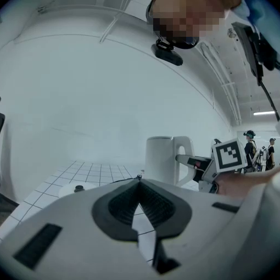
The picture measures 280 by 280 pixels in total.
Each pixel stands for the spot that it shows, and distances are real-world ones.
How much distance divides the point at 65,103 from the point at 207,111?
195.2cm

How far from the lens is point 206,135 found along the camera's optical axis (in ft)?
4.090

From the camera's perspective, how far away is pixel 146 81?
0.701m

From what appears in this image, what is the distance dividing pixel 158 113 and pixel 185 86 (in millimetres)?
643

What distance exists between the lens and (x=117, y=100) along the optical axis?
24.71 inches

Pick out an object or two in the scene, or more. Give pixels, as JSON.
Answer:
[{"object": "kettle", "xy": [160, 159]}]

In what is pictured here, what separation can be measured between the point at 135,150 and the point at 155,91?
0.617 meters

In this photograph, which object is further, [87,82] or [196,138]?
[196,138]

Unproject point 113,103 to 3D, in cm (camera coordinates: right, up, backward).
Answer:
(-21.6, 29.8, -61.9)

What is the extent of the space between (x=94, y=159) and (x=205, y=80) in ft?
7.026

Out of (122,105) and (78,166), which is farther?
(122,105)

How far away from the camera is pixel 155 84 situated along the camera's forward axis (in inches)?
29.28

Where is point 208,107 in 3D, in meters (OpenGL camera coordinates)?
(1.252, 0.594, -1.203)

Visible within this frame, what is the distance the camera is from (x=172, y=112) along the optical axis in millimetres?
870

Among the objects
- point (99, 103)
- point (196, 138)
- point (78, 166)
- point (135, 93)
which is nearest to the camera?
point (78, 166)

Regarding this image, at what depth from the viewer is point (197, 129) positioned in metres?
1.105

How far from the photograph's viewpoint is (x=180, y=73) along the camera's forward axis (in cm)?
86.1

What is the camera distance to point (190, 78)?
3.105 feet
